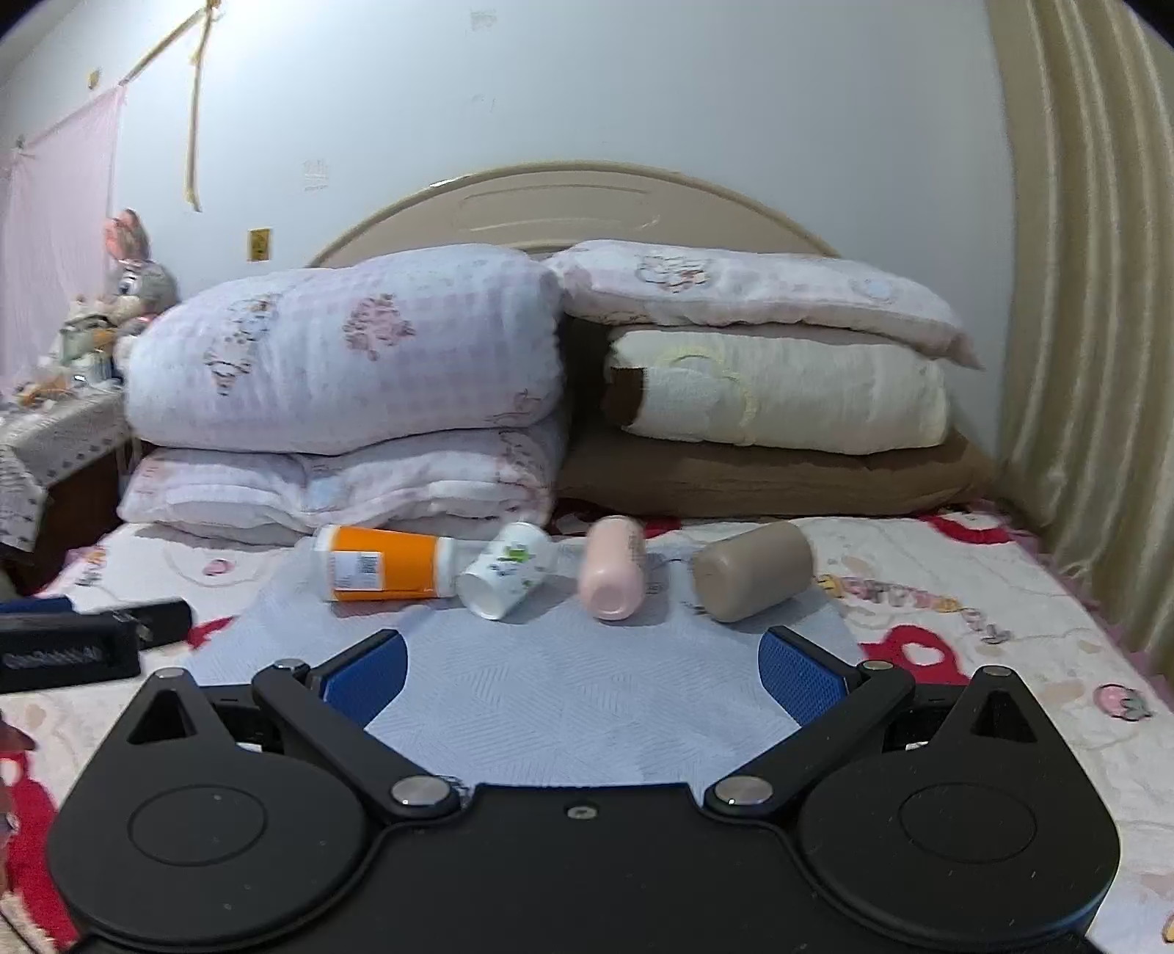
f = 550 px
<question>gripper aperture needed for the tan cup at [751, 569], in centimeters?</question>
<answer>7.3</answer>
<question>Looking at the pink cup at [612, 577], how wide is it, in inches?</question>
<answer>2.5</answer>
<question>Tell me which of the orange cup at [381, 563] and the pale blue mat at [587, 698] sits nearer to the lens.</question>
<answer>pale blue mat</answer>
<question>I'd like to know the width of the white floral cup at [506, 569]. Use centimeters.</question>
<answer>5.9</answer>
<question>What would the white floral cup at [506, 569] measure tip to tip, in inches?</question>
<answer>4.1</answer>
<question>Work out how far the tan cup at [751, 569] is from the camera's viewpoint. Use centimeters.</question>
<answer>46.6</answer>
